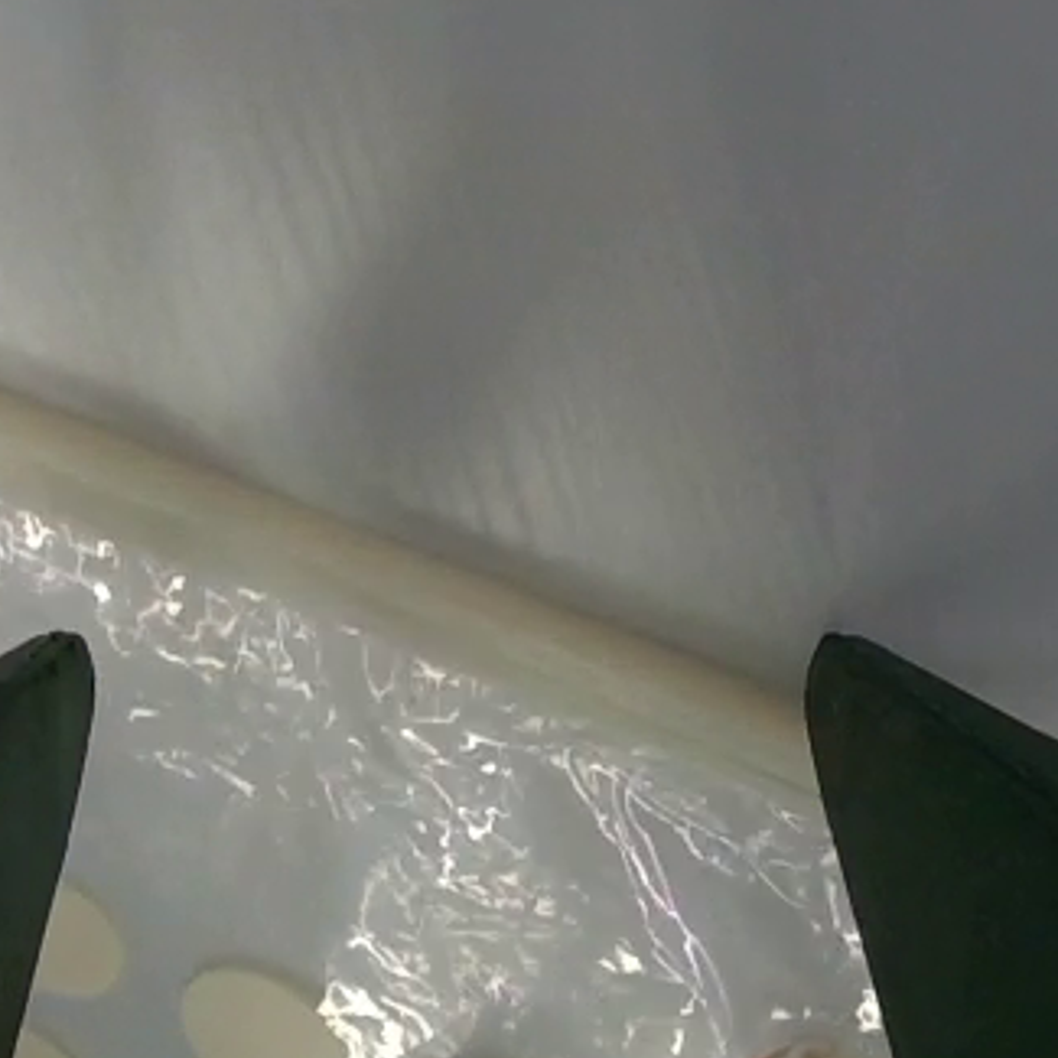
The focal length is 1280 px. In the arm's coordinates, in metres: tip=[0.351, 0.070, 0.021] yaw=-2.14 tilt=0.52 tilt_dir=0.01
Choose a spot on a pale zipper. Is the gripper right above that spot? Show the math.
Pale zipper: at (154, 483)
Going straight down, the gripper lands at: (473, 611)
Offset right in the image ≈ -0.043 m
Offset up in the image ≈ 0.013 m
Image right, in the arm's axes = (cos(yaw), sin(yaw)) = (cos(-2.14), sin(-2.14)) = (-0.539, -0.842)
Image up, in the arm's axes = (-sin(yaw), cos(yaw)) = (0.842, -0.539)
Move = offset right × image right + offset up × image up = -0.043 × (-0.539, -0.842) + 0.013 × (0.842, -0.539) = (0.034, 0.029) m
New position = tip + move = (0.351, 0.070) + (0.034, 0.029) = (0.385, 0.099) m
Length of the move = √(0.034² + 0.029²) = 0.045 m
Lined up (within 0.02 m)? 0.045 ≥ 0.02, so no
